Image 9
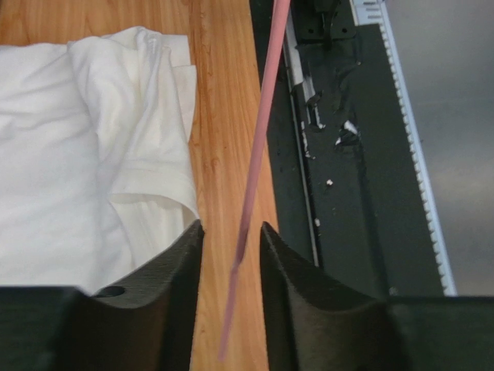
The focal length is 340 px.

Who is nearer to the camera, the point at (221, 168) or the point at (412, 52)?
The point at (221, 168)
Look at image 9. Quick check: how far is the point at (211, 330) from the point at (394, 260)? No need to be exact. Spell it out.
Nineteen centimetres
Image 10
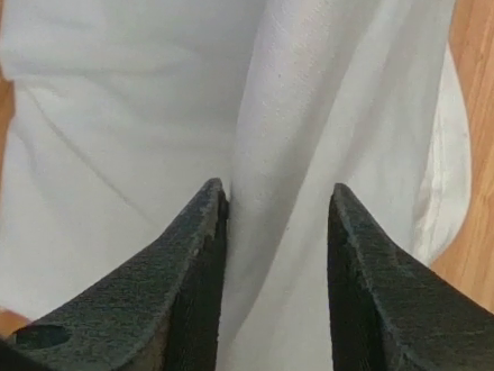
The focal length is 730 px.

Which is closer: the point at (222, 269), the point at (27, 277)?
The point at (222, 269)
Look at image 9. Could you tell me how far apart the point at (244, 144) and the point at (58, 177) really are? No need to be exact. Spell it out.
Eighteen centimetres
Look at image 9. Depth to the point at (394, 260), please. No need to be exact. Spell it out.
Thirty-three centimetres
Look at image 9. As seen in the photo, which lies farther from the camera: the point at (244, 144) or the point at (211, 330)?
The point at (244, 144)
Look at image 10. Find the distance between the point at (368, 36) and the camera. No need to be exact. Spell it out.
Sixteen centimetres
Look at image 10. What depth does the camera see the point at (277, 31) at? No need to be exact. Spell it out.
Thirteen centimetres
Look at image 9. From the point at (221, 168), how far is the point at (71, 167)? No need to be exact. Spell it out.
Fourteen centimetres
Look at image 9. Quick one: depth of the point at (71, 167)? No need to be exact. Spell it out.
Thirty-one centimetres
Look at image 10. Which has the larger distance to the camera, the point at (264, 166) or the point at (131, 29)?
The point at (131, 29)
